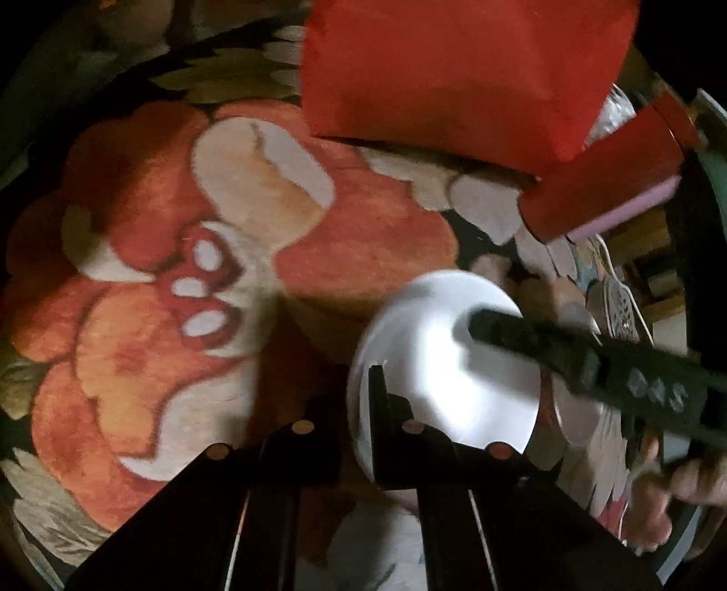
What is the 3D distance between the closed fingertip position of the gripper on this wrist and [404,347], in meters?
0.026

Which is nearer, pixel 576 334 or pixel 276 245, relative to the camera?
pixel 576 334

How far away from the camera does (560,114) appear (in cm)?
13.0

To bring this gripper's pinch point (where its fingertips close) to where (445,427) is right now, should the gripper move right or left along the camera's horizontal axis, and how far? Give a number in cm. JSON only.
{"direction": "right", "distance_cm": 4.6}

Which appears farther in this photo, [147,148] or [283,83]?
[283,83]

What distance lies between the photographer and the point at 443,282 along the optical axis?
12.6cm

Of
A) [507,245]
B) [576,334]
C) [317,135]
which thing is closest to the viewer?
[576,334]

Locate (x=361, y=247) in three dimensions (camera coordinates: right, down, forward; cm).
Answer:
(-0.1, -3.3, 16.7)

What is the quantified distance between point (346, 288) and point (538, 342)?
10.4 cm

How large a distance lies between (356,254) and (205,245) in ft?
0.289

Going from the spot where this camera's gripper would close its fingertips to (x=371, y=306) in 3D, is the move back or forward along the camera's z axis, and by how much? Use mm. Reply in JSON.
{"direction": "forward", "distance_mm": 29}

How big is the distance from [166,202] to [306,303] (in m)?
0.107

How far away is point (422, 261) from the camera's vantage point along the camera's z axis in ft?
0.595

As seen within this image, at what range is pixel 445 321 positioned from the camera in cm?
14.4

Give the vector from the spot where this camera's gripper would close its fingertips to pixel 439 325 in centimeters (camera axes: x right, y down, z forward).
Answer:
(4.1, -2.3, 1.3)

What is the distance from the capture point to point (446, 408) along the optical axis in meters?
0.143

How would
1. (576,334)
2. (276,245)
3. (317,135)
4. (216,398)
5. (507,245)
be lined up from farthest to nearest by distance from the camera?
(507,245) → (317,135) → (276,245) → (216,398) → (576,334)

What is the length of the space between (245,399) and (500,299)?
139 millimetres

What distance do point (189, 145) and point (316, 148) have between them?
92 millimetres

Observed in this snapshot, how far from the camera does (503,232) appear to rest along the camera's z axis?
22.6 cm

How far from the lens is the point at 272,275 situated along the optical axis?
0.143m

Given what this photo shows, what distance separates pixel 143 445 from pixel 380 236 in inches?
7.27

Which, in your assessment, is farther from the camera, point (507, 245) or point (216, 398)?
point (507, 245)

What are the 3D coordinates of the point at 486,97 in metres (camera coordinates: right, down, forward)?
(0.079, -0.132, 0.129)

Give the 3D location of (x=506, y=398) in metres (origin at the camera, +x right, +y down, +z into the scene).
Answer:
(0.082, 0.054, 0.137)

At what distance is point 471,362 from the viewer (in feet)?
0.485

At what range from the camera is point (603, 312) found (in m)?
0.234
